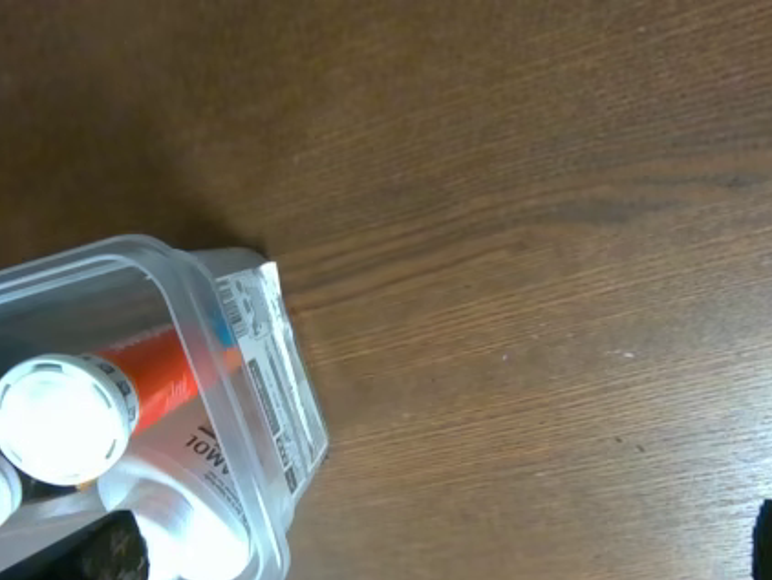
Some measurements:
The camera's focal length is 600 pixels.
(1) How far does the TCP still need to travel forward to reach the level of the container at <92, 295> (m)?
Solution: around 0.205 metres
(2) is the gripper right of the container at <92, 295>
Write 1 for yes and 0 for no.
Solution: 1
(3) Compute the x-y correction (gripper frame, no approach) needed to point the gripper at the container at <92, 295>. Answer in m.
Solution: left by 0.170 metres / down by 0.038 metres
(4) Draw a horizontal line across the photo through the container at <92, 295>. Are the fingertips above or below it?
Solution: below
